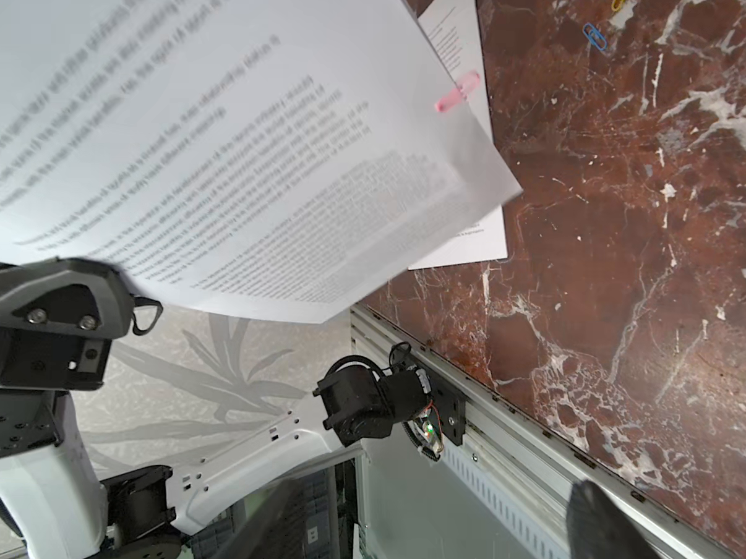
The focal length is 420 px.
Input: fingertips to the pink paperclip at pixel <444, 106>, forward component along the gripper's axis only?
(A) 3 inches
(B) 4 inches
Output: B
Input: Would the tool's pointing direction hit within 1 inch of the pink paperclip at pixel <444, 106>?
(A) Yes
(B) No
Output: B
